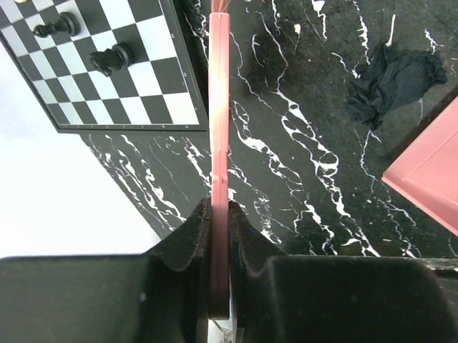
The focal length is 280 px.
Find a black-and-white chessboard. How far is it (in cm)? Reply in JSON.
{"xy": [128, 64], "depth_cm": 28.9}
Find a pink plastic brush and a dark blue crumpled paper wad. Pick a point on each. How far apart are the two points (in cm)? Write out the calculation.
Pink plastic brush: at (219, 107), depth ≈ 13.3 cm
Dark blue crumpled paper wad: at (394, 81), depth ≈ 19.4 cm
Gap in the image plane ≈ 12.7 cm
Depth gap = 19.4 - 13.3 = 6.1 cm
Straight-line distance = √(gap in the image plane² + depth gap²) = √(12.7² + 6.1²) = 14.1 cm
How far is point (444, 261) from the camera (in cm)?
27.5
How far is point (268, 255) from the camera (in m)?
0.078
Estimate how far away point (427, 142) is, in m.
0.212
